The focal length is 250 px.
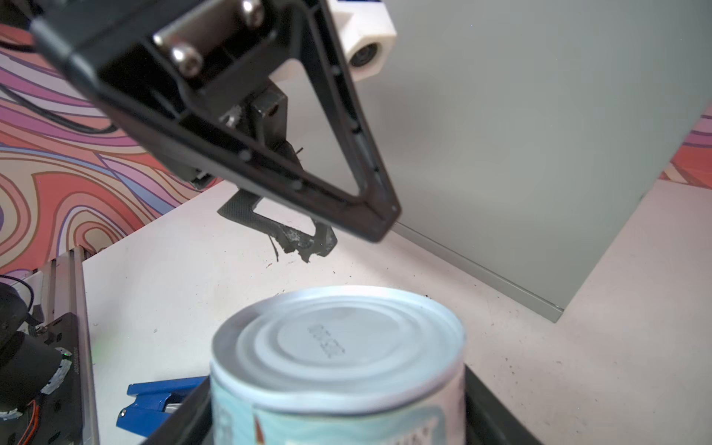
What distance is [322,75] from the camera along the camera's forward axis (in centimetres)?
7.4

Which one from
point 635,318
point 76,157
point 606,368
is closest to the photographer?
point 606,368

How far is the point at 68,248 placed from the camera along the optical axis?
0.511 metres

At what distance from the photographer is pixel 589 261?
202 mm

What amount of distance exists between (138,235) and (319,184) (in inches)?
23.64

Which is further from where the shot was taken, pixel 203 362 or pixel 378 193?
pixel 203 362

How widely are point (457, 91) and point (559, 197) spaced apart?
11.3 centimetres

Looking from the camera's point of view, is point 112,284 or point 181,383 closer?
point 181,383

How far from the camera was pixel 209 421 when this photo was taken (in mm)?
66

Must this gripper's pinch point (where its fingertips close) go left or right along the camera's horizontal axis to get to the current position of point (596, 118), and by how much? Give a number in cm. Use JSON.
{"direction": "right", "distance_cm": 16.1}

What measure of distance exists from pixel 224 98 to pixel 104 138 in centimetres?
62.0

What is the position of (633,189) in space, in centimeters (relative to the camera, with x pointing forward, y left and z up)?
(16.0, -18.8, 2.0)

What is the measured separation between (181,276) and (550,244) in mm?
481

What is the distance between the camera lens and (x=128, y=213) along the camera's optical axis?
56.0 centimetres

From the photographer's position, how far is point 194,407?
6.5 centimetres

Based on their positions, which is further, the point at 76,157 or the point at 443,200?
the point at 76,157

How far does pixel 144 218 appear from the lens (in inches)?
23.07

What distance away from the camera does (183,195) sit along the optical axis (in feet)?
2.054

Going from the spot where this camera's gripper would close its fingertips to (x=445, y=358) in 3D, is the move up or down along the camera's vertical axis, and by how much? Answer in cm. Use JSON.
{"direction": "up", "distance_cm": 1.8}

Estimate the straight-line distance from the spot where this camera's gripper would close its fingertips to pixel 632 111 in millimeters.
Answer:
207

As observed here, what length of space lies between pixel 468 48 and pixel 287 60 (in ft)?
0.568

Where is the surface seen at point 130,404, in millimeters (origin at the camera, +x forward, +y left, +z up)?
(247, 209, -169)

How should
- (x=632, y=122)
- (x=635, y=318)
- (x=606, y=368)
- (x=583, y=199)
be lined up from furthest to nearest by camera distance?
(x=635, y=318) → (x=606, y=368) → (x=583, y=199) → (x=632, y=122)

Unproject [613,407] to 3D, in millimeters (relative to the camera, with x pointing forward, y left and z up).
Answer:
(203, -222, -141)

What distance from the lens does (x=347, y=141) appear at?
7.8 centimetres

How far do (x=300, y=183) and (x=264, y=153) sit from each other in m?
0.012

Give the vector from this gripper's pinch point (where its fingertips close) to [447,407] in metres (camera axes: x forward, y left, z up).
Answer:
(-0.035, -0.026, 0.009)
